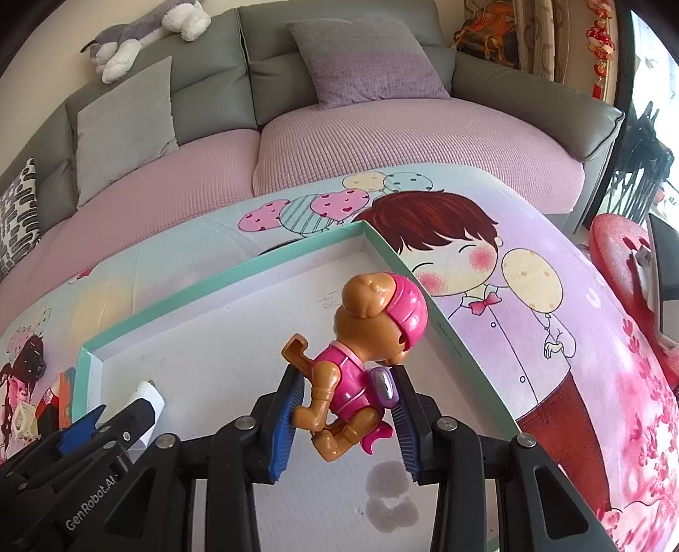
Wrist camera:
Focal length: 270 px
the dark stain at column 389, row 488 range from camera: 110 mm
closest to lens, the teal wall at column 448, row 337 or pixel column 546, row 224: the teal wall at column 448, row 337
farther from viewpoint pixel column 328, row 470 vs pixel column 272, row 325: pixel column 272, row 325
nearer the camera, pixel column 248, row 110 or pixel column 237, row 325: pixel column 237, row 325
depth reading for pixel column 334, row 266: 220 mm
pixel column 454, row 157 z distance from camera: 397 mm
